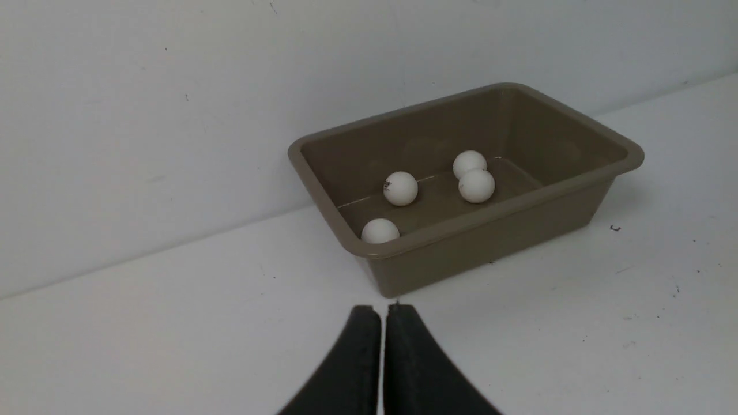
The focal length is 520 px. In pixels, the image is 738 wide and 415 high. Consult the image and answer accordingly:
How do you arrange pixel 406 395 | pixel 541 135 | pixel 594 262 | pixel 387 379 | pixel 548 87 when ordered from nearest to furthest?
1. pixel 406 395
2. pixel 387 379
3. pixel 594 262
4. pixel 541 135
5. pixel 548 87

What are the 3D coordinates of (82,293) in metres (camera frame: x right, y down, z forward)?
(-0.297, 0.081, 0.537)

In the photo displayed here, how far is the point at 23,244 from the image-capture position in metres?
0.510

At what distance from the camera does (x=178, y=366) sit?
0.453 metres

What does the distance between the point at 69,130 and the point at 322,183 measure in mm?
249

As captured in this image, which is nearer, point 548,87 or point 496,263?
point 496,263

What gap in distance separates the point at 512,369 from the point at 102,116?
16.58 inches

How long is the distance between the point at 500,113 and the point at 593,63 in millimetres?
163

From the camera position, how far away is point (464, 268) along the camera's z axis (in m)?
0.503

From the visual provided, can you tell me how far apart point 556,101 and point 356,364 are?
0.561 meters

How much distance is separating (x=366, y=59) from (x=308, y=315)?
0.273m

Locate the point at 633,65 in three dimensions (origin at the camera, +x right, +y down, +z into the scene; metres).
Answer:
(0.362, -0.205, 0.724)

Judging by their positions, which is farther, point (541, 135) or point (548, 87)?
point (548, 87)

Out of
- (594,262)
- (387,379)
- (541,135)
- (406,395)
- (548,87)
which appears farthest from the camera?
(548,87)

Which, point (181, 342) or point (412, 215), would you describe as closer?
point (181, 342)

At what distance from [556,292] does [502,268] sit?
0.056 meters

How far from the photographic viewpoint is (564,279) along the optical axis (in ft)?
1.660

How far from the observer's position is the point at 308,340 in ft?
1.525

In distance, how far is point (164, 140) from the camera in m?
0.510

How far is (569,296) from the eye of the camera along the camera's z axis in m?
0.488

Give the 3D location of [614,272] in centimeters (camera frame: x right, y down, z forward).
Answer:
(23.6, 5.7, 50.8)

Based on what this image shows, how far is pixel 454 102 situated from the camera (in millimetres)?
609

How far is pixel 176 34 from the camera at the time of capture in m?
0.461
